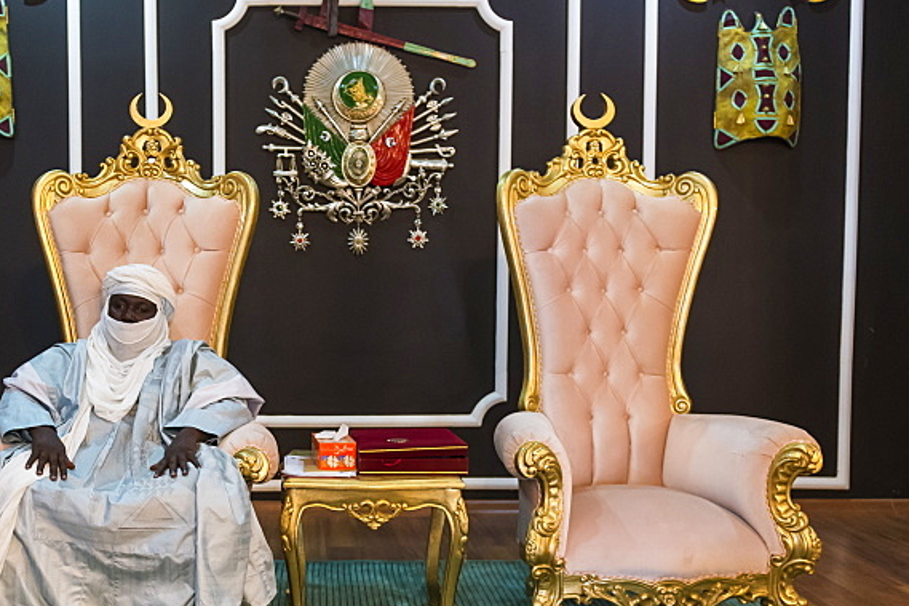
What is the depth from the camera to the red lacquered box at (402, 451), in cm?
295.7
